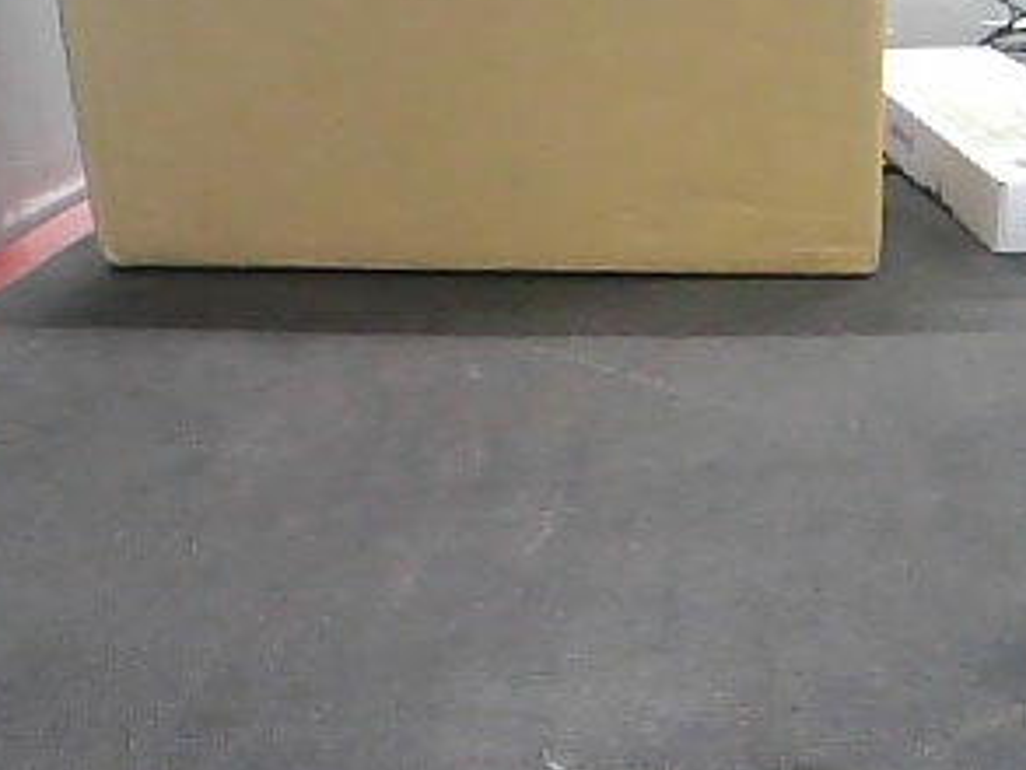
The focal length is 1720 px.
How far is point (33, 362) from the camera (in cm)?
83.1
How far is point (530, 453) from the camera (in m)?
0.712
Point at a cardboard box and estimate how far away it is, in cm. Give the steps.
Position in the image: (470, 43)
Edges: (68, 47), (880, 47)
Size in pixels = 880 - 68 = 812 px
True size ≈ 43.6 cm
Distance from the camera = focal length × true size / size in pixels = 1720 × 43.6 / 812 = 92.4 cm
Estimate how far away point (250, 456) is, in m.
0.710
